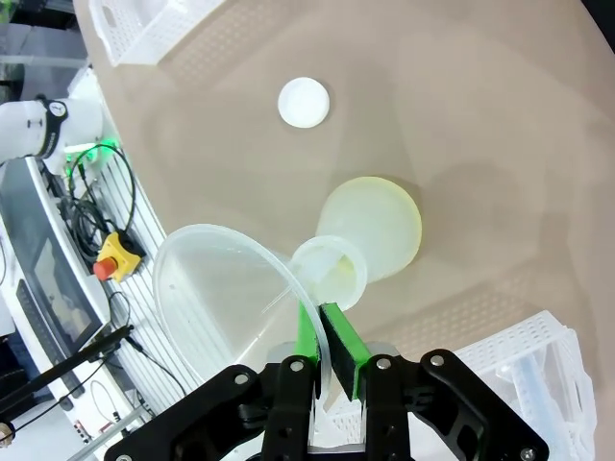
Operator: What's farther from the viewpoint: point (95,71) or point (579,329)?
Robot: Point (95,71).
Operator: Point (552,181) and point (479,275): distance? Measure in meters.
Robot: 0.12 meters.
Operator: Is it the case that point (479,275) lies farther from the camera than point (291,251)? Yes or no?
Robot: No.
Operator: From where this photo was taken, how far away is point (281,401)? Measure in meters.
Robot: 0.09 meters.
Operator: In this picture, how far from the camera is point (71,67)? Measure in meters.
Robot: 1.64 meters.
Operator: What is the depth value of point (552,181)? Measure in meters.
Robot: 0.29 meters.
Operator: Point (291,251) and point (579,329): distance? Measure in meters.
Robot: 0.35 meters.
